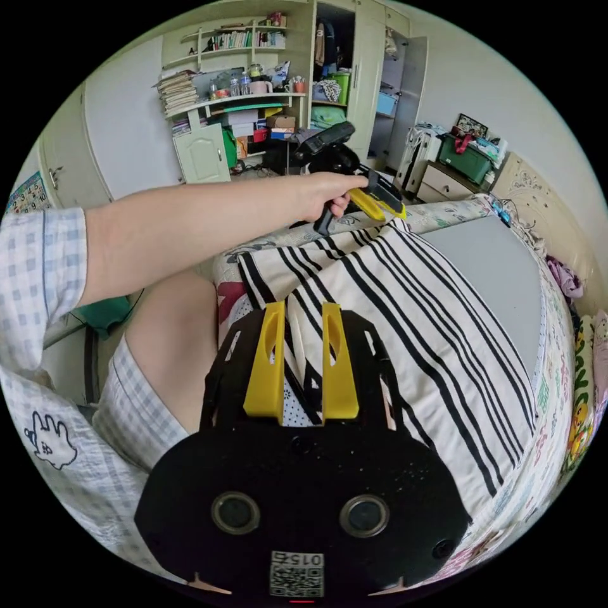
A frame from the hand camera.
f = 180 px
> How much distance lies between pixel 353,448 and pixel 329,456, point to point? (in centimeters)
0.8 cm
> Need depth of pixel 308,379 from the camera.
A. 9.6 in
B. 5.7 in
A
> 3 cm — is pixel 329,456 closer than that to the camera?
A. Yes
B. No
B
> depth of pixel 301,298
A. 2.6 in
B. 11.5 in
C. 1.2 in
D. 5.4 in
B
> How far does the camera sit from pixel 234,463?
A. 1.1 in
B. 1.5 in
B
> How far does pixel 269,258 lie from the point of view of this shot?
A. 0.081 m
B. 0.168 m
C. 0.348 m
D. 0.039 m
C
